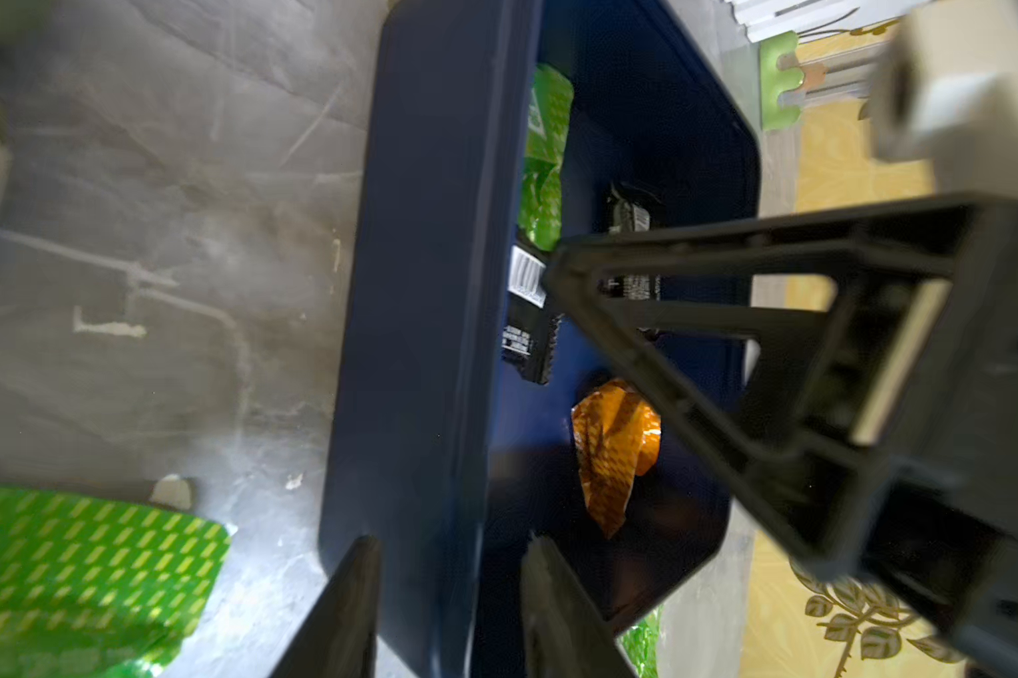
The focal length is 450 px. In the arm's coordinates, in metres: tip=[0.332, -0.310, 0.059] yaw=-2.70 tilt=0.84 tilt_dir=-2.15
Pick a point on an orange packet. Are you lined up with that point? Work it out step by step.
Orange packet: pixel (616, 450)
Spot straight below the gripper: (439, 558)
Error right in the picture ≈ 0.135 m
Error up in the picture ≈ -0.018 m, after correcting for the viewing angle (in raw pixels, the point is above the landing spot)
Picture right, in the arm's axes = (cos(yaw), sin(yaw)) = (cos(-2.70), sin(-2.70)) = (-0.904, -0.427)
Picture up, in the arm's axes = (-sin(yaw), cos(yaw)) = (0.427, -0.904)
Move = error right × picture right + error up × picture up = 0.135 × (-0.904, -0.427) + (-0.018) × (0.427, -0.904) = (-0.130, -0.041) m
New position = tip + move = (0.332, -0.310) + (-0.130, -0.041) = (0.202, -0.351) m
Distance to move = √((-0.130)² + (-0.041)²) = 0.136 m
Lined up (within 0.02 m)? 0.136 ≥ 0.02, so no
